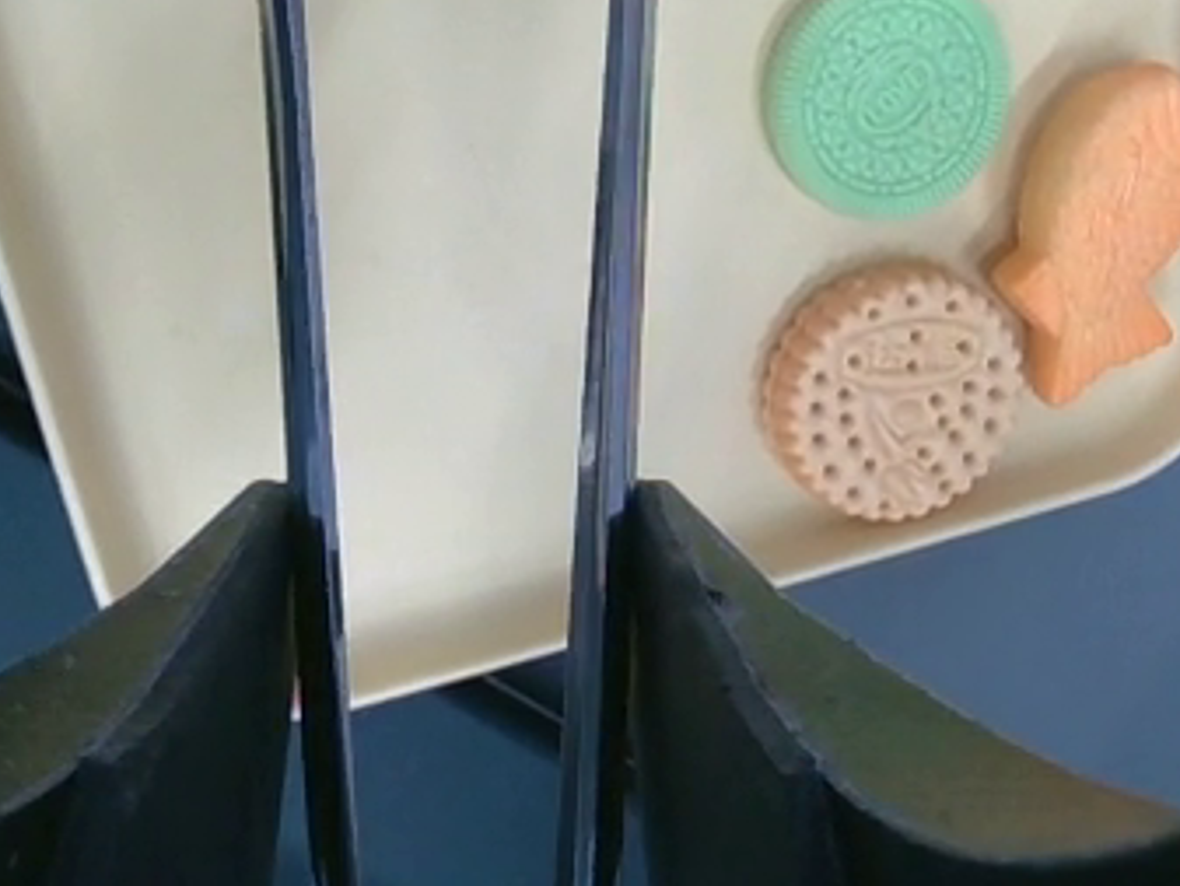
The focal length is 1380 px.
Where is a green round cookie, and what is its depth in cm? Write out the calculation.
Position in the image: (891, 75)
Opposite edges: (798, 182), (979, 1)
Apparent size = √((979 − 798)² + (182 − 1)²) = 256 px
Physical size ≈ 4.4 cm
Depth = focal length × physical size / apparent size = 1380 × 4.4 / 256 = 23.7 cm
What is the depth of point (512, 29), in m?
0.230
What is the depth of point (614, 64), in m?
0.235
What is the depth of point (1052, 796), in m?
0.070
